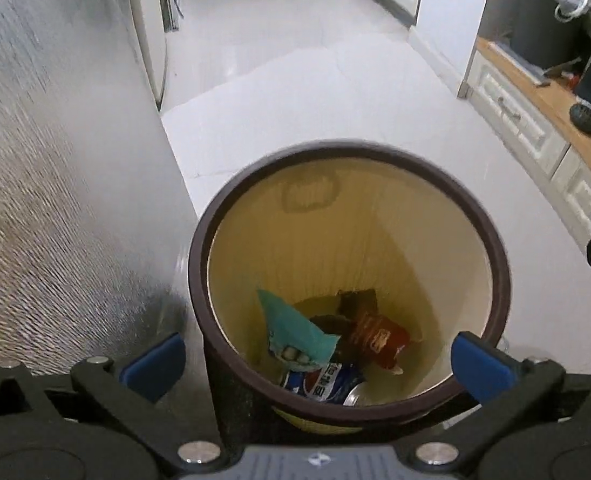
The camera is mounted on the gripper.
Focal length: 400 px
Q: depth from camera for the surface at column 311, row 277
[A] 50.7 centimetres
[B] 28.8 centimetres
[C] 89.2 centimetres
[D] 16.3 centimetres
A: [A] 50.7 centimetres
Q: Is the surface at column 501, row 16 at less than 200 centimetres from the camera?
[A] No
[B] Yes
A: [B] Yes
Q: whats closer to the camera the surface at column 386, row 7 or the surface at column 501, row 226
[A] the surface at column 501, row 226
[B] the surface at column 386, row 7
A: [A] the surface at column 501, row 226
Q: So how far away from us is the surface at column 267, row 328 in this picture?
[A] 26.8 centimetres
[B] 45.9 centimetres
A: [B] 45.9 centimetres
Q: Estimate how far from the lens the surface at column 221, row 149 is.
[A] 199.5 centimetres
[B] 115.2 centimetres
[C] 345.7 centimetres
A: [B] 115.2 centimetres
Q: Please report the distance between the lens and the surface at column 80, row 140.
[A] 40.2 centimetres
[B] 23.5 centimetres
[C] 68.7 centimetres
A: [B] 23.5 centimetres
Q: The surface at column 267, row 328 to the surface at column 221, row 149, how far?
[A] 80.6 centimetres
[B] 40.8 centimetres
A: [A] 80.6 centimetres
